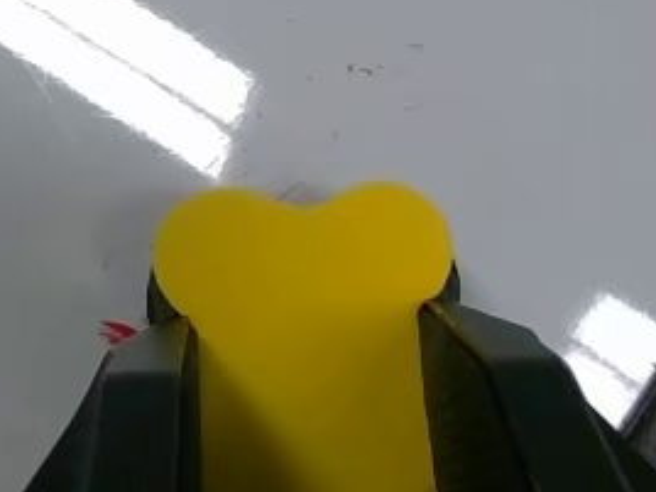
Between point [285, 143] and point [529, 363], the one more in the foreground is point [529, 363].
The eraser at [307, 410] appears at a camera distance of 10.0 cm.
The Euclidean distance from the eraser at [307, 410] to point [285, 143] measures 4.1 cm.
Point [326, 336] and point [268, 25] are 4.9 cm apart.
